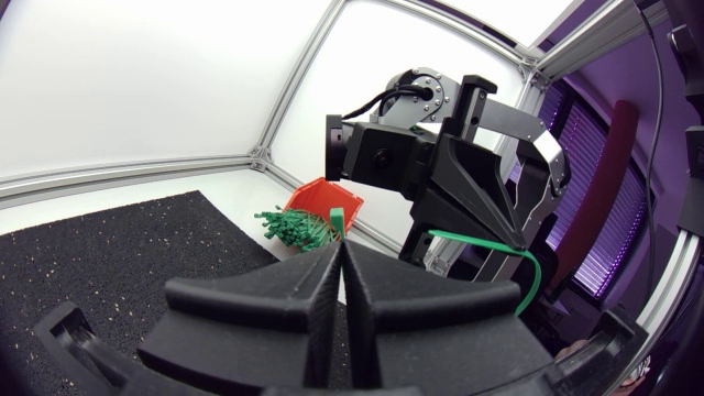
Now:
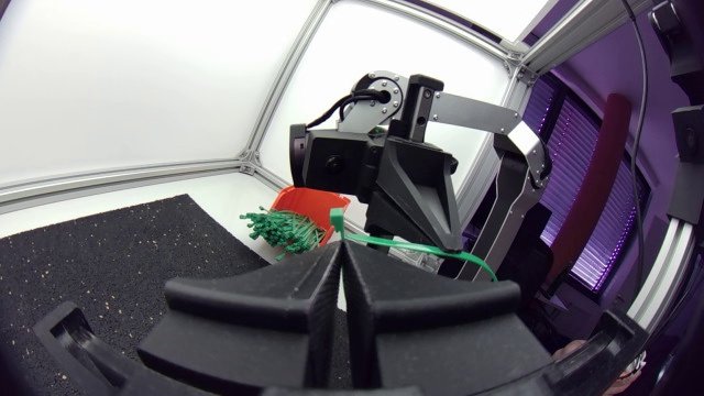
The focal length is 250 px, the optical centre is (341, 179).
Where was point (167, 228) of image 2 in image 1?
[179, 225]
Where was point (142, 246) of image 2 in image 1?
[153, 245]
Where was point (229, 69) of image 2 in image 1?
[243, 65]
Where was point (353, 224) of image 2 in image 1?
[366, 225]
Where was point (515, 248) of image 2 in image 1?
hidden
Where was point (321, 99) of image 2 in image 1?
[336, 97]
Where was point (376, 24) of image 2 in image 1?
[392, 24]
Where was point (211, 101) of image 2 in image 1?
[225, 96]
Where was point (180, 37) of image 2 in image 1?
[195, 30]
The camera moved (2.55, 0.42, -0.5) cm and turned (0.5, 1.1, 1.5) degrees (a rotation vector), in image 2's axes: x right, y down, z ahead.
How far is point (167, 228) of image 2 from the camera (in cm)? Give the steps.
Same point in image 1: (179, 225)
Lens distortion: too large to triangulate
Estimated depth ≈ 38.8 cm
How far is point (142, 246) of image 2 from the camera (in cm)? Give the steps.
Same point in image 1: (153, 245)
Lens distortion: too large to triangulate
Estimated depth ≈ 30.9 cm
